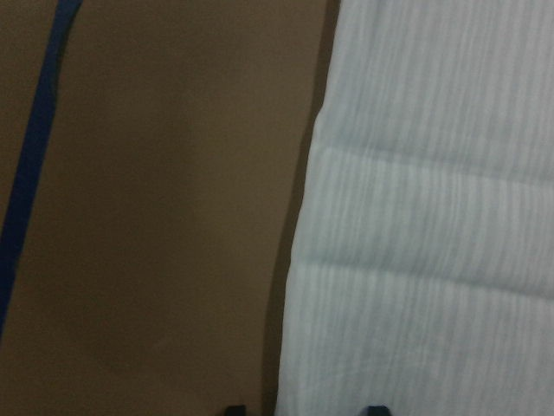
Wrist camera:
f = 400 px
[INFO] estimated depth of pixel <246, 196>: 15 cm
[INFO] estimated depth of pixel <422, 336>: 15 cm
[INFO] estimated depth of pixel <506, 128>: 15 cm
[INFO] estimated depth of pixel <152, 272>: 15 cm
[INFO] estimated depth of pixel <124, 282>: 15 cm
